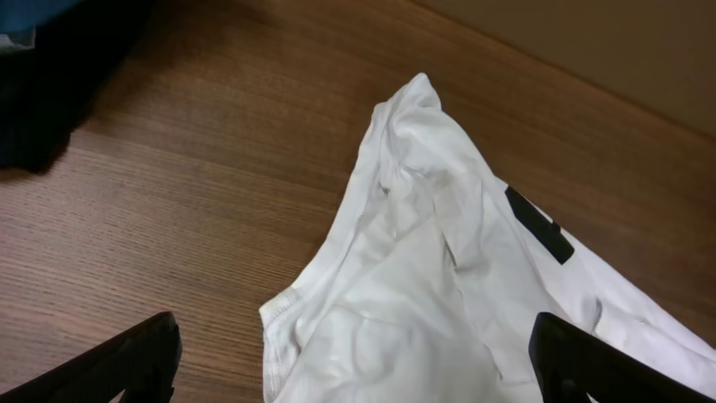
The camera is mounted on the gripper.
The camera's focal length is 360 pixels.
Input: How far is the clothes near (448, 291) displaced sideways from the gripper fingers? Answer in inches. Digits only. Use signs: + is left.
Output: -2.7
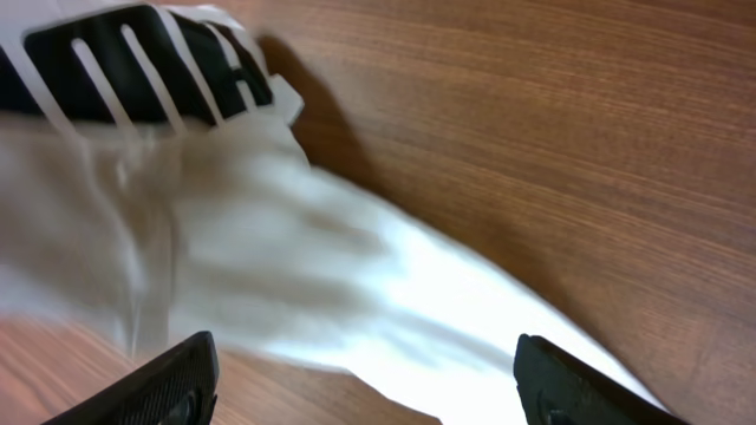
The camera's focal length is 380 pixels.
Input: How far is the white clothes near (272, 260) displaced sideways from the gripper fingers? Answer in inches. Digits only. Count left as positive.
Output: 3.2
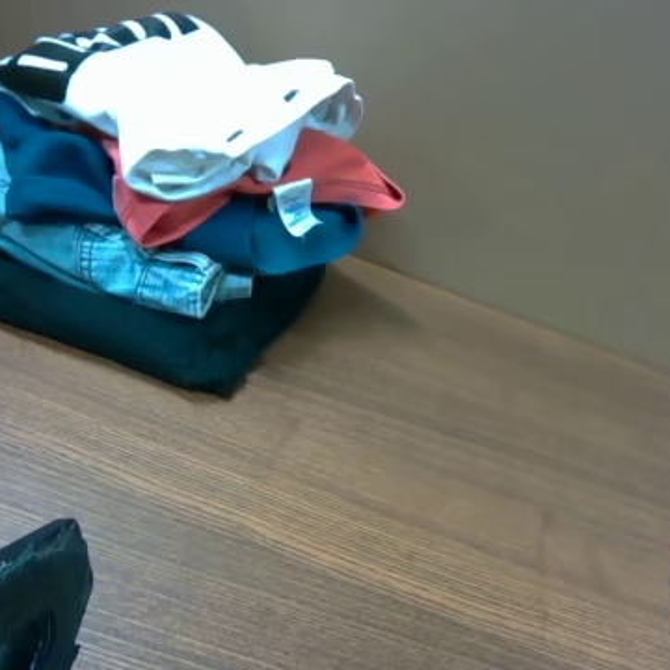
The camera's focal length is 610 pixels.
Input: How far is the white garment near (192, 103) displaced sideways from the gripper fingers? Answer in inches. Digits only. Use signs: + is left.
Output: 4.8
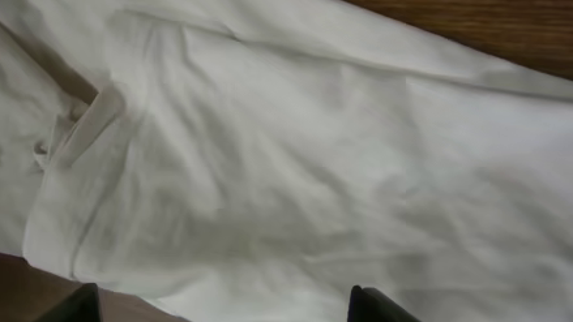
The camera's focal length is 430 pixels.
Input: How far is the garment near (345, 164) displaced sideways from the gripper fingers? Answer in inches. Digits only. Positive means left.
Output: -1.9
